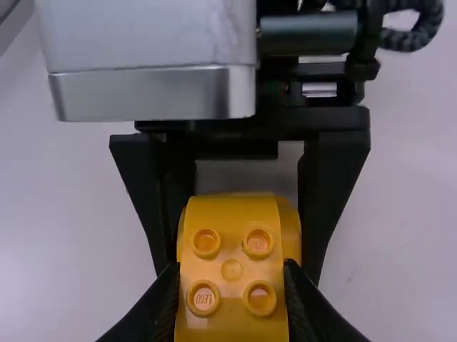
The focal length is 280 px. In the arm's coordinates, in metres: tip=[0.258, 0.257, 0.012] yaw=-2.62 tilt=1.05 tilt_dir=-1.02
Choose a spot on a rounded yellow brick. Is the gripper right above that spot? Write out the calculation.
Rounded yellow brick: at (232, 269)
Going straight down, the gripper lands at: (231, 276)
Offset right in the image ≈ 0.000 m
Offset up in the image ≈ -0.001 m
Image right, in the arm's axes = (cos(yaw), sin(yaw)) = (cos(-2.62), sin(-2.62)) = (-0.867, -0.498)
Image up, in the arm's axes = (-sin(yaw), cos(yaw)) = (0.498, -0.867)
Move = offset right * image right + offset up * image up = 0.000 * (-0.867, -0.498) + (-0.001) * (0.498, -0.867) = (0.000, 0.001) m
New position = tip + move = (0.258, 0.257) + (0.000, 0.001) = (0.258, 0.258) m
Length of the move = sqrt(0.000^2 + 0.001^2) = 0.001 m
Lined up (within 0.02 m)? 0.001 < 0.02, so yes
